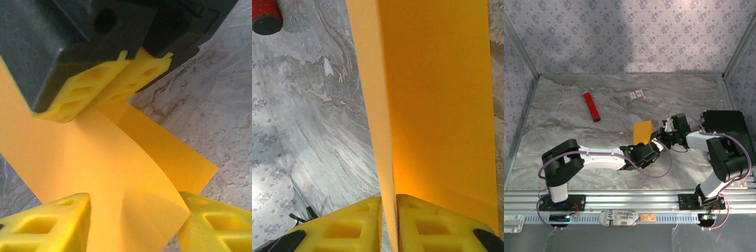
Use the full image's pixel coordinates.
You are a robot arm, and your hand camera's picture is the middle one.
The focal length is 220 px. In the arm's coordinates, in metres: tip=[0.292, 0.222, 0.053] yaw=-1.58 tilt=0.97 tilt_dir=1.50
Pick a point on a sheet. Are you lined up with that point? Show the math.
Sheet: pixel (437, 98)
Spot straight below the gripper: (449, 174)
Gap right in the image ≈ -0.010 m
Gap up in the image ≈ 0.038 m
Image right, in the arm's axes = (cos(yaw), sin(yaw)) = (cos(-1.58), sin(-1.58)) = (-0.009, -1.000)
Image up, in the arm's axes = (-sin(yaw), cos(yaw)) = (1.000, -0.009)
Move = gap right × image right + gap up × image up = -0.010 × (-0.009, -1.000) + 0.038 × (1.000, -0.009) = (0.038, 0.010) m
Goal = tip + move = (0.292, 0.222) + (0.038, 0.010) = (0.330, 0.232) m
Length of the move = √(0.038² + 0.010²) = 0.039 m
Lined up (within 0.02 m)? 0.039 ≥ 0.02, so no
